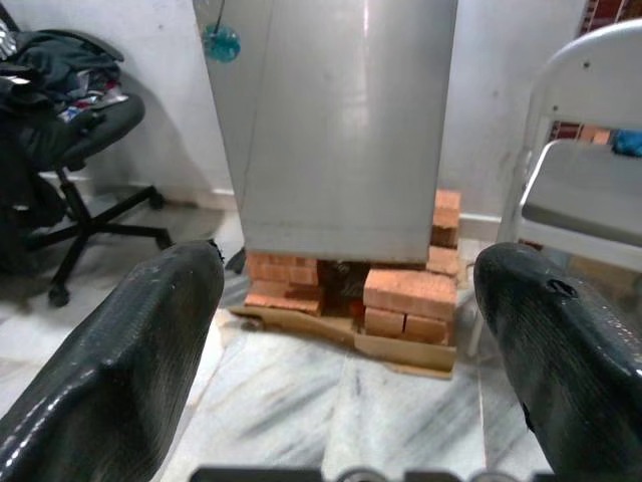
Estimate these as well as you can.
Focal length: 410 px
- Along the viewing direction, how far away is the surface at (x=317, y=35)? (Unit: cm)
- 69.9 centimetres
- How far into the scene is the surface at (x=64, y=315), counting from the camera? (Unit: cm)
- 121.1 centimetres
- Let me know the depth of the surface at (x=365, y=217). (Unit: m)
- 0.903 metres
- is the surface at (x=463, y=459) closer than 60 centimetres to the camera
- no
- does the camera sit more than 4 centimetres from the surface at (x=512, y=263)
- yes
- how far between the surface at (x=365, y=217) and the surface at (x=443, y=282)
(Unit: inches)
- 9.2 inches
